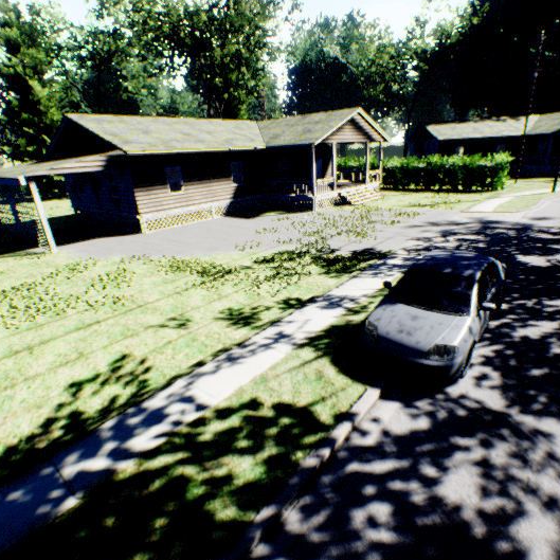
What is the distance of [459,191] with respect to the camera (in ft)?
97.0

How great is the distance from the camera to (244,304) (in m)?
9.91

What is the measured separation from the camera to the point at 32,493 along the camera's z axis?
4531 mm

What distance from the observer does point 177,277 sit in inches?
495

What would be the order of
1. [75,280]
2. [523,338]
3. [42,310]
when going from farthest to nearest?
[75,280], [42,310], [523,338]

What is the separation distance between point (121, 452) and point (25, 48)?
51.2 metres

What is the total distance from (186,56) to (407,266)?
5725 cm

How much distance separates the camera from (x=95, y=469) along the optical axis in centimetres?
479

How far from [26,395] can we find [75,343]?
75.2 inches

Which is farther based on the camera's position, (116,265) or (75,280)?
(116,265)

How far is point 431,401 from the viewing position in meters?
5.55

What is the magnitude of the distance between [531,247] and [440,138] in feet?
103

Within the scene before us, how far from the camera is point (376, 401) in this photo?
5681 mm

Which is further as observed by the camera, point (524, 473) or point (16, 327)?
point (16, 327)

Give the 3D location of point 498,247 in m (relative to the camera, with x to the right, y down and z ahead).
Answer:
(8.84, -1.32, 13.23)

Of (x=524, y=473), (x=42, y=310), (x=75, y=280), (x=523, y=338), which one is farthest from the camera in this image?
(x=75, y=280)

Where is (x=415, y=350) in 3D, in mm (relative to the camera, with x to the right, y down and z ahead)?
(2328, 1219, 5643)

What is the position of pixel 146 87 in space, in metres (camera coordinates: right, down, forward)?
(-29.70, -43.14, 79.06)

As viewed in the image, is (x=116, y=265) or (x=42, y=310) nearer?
(x=42, y=310)

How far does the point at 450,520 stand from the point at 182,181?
2144cm

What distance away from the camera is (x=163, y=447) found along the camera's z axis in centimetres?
504

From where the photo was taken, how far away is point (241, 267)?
13.2 metres

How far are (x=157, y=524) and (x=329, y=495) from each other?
2068mm
